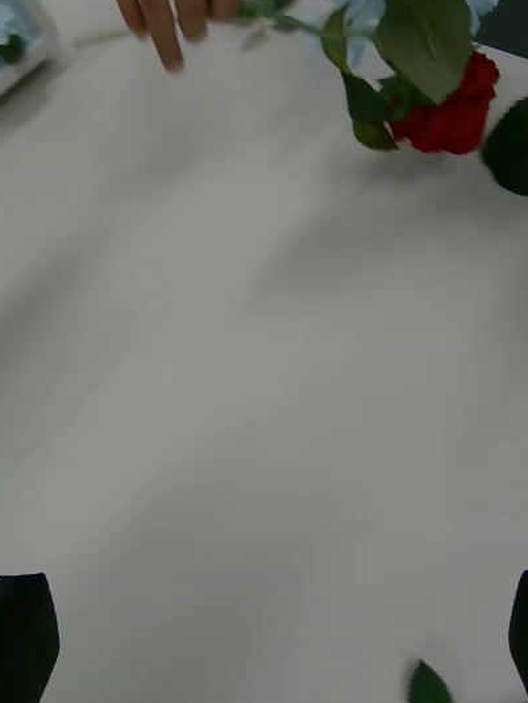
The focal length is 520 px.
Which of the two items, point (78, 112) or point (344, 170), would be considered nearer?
point (344, 170)

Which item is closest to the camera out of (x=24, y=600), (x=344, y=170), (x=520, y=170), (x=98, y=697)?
(x=24, y=600)

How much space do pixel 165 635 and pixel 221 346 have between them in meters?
0.226

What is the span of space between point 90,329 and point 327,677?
0.356 meters

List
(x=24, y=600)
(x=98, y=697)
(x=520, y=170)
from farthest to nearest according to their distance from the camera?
(x=520, y=170) > (x=98, y=697) > (x=24, y=600)

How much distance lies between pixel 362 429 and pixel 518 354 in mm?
129

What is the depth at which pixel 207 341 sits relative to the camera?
46.4 cm

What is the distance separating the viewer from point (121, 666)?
0.376 m

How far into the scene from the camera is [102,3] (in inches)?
29.64

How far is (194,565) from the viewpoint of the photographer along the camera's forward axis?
1.280ft

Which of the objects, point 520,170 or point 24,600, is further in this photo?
point 520,170

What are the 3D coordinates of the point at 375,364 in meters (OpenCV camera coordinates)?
(0.089, 0.010, 0.413)

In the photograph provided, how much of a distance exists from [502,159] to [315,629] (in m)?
0.406

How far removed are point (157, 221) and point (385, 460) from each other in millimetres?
335

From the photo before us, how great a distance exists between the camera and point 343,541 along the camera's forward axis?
1.207 ft

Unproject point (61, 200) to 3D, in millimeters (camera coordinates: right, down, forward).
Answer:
(-236, -176, 597)

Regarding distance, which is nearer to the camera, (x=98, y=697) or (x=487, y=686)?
(x=487, y=686)

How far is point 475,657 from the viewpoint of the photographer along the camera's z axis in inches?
12.62

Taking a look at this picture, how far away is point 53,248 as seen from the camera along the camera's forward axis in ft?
1.866

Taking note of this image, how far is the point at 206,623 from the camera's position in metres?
0.372

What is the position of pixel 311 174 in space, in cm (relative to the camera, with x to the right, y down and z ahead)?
(4.7, -17.7, 50.8)

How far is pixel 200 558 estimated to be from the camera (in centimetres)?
39.1

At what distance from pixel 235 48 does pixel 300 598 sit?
0.608m
